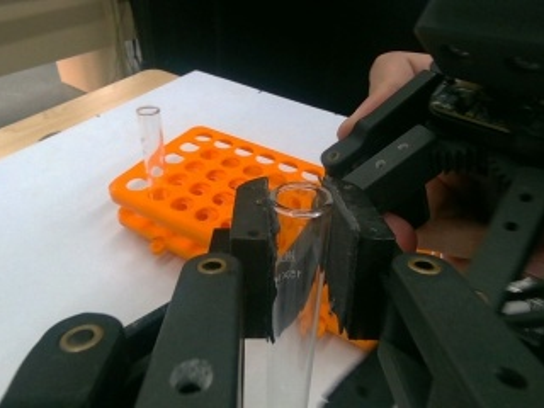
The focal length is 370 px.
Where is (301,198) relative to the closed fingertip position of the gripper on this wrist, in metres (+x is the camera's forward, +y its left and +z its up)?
(-0.011, -0.002, 0.004)

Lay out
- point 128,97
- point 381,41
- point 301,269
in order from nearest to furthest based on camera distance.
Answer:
point 301,269 → point 128,97 → point 381,41

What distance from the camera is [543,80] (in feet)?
0.316

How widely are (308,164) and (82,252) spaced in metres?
0.203

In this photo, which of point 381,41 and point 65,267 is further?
point 381,41

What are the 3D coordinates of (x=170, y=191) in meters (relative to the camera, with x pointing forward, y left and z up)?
(0.285, 0.079, 0.010)

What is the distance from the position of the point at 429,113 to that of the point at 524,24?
4.5cm

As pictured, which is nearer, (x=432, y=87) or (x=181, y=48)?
(x=432, y=87)

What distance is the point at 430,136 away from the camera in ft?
0.422

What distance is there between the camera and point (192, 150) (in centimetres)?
36.5

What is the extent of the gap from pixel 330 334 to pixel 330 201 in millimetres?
186

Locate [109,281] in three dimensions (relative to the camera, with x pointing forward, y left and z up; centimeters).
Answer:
(27.5, 12.3, -5.9)

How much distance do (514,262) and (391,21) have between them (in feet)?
3.277

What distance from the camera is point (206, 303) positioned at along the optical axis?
0.062 meters

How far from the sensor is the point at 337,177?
0.145m

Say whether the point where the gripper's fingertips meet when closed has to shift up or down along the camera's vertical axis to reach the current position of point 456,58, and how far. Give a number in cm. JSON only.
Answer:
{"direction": "up", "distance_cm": 4.4}

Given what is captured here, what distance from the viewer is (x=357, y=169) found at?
5.34 inches

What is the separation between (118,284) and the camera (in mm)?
274

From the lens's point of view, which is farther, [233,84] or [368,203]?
[233,84]

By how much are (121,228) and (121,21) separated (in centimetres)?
165.8

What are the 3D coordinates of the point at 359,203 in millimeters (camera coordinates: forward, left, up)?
(93, -22, 0)

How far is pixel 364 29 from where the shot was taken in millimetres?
992

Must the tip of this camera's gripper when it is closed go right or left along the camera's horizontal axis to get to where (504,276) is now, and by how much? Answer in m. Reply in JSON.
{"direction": "right", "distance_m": 0.055}

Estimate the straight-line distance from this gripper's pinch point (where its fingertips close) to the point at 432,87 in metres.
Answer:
0.075

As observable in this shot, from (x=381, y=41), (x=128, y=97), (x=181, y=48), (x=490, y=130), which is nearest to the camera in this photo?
(x=490, y=130)

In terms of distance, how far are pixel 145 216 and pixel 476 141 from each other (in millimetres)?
227

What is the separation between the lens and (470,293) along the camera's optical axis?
66 mm
